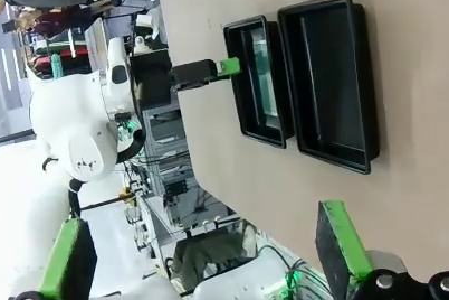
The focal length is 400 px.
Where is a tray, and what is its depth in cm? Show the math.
Position in the image: (325, 37)
Edges: (319, 0), (344, 166)
Size in the image = √((344 - 319)² + (166 - 0)²) = 168 px
Actual size ≈ 19.0 cm
Depth = focal length · actual size / size in the image = 400 · 19.0 / 168 = 45.2 cm
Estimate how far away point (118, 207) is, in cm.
276.2
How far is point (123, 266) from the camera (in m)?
2.746
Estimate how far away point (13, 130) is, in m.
5.658
